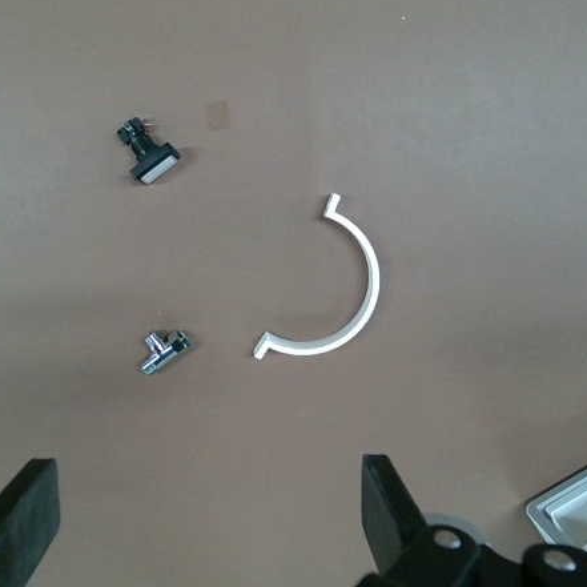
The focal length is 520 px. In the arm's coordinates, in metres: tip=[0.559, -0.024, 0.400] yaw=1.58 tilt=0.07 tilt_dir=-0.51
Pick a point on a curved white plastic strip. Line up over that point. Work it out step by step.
Curved white plastic strip: pixel (298, 348)
Spot straight below the gripper: (247, 276)
Offset right in the image: about 0.053 m
Offset up in the image: about -0.077 m
Image right, in the arm's axes = (cos(yaw), sin(yaw)) = (cos(1.58), sin(1.58)) = (-0.009, 1.000)
Image up, in the arm's axes = (-sin(yaw), cos(yaw)) = (-1.000, -0.009)
Move = offset right * image right + offset up * image up = 0.053 * (-0.009, 1.000) + (-0.077) * (-1.000, -0.009) = (0.077, 0.054) m
New position = tip + move = (0.559, -0.024) + (0.077, 0.054) = (0.636, 0.030) m
Length of the move = sqrt(0.077^2 + 0.054^2) = 0.094 m
Lined up before the move (within 0.02 m)? 0.094 >= 0.02, so no
